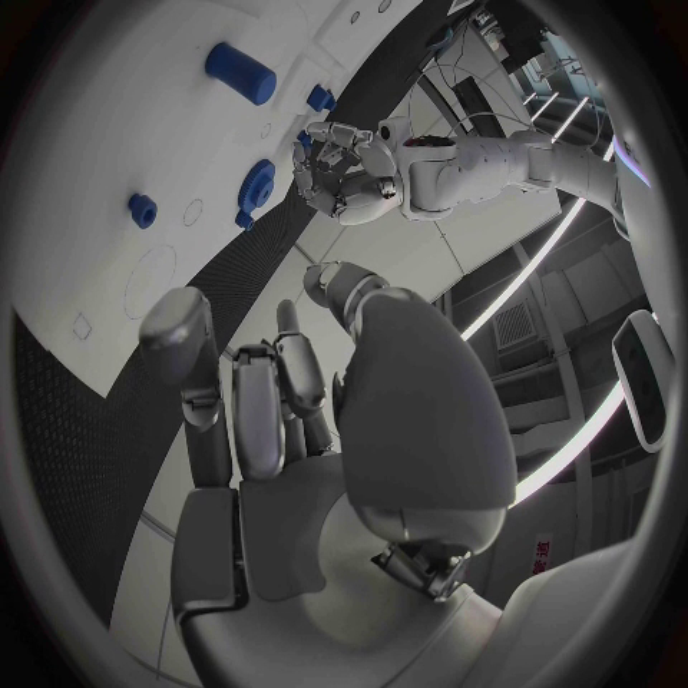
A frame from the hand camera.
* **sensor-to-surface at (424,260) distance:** 1.51 meters.
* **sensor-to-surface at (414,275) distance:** 1.57 meters.
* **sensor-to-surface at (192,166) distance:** 0.09 meters.
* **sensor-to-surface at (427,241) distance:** 1.44 meters.
